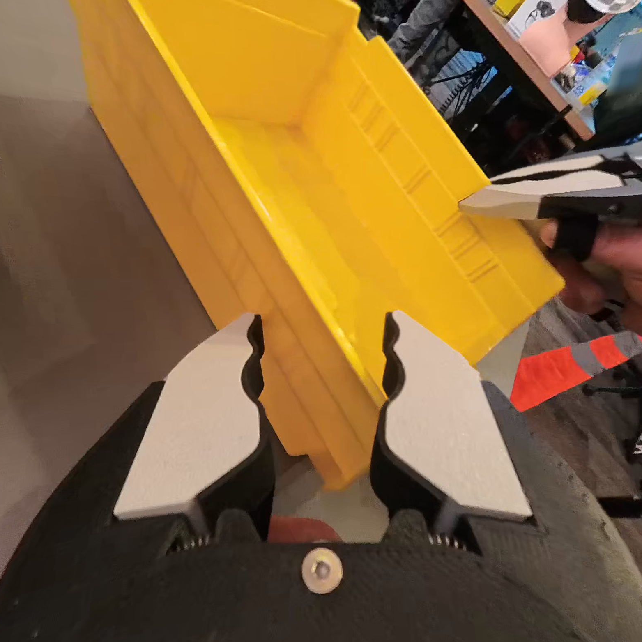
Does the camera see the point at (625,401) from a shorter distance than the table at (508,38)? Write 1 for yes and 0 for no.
0
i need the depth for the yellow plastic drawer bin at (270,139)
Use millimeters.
about 303 mm
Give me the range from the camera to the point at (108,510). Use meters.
about 0.059 m
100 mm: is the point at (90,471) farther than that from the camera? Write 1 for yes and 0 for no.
0
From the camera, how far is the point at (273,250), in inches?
about 4.7 in
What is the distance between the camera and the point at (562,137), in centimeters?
about 131.3 cm
